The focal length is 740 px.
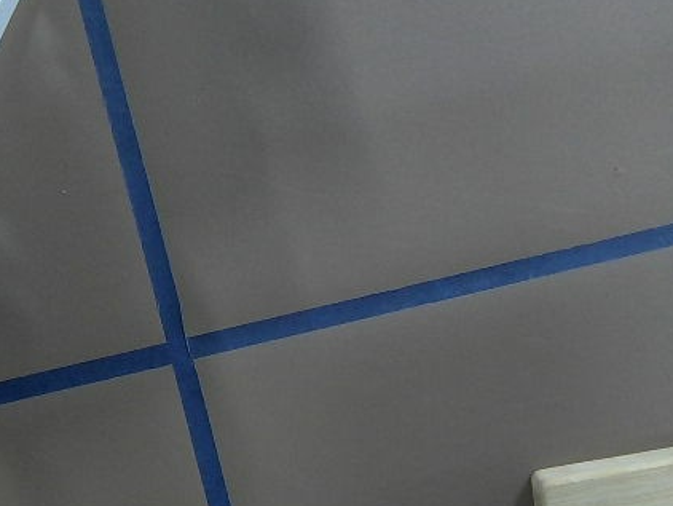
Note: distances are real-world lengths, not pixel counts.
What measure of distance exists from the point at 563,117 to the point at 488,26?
5.2 cm

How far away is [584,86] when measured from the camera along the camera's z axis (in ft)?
1.094

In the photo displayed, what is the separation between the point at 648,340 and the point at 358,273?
5.34 inches

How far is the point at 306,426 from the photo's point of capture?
1.091 feet

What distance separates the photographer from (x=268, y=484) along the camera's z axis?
333 mm

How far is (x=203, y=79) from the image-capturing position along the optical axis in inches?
12.87

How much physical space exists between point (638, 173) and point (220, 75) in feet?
0.621

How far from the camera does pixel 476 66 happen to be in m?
0.331

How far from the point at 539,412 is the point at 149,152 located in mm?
210

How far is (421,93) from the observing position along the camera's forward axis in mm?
331

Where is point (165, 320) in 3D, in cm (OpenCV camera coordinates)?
(-7.6, 3.0, 32.9)

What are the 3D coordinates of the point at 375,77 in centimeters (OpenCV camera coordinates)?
(1.7, -7.6, 33.0)

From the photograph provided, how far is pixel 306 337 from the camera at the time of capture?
0.332m

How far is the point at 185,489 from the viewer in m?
0.331

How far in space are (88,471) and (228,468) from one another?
63 mm

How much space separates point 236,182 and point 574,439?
19.2 cm

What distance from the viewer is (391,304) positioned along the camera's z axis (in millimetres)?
333

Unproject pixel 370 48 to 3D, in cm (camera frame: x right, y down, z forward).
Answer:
(1.5, -8.8, 32.9)
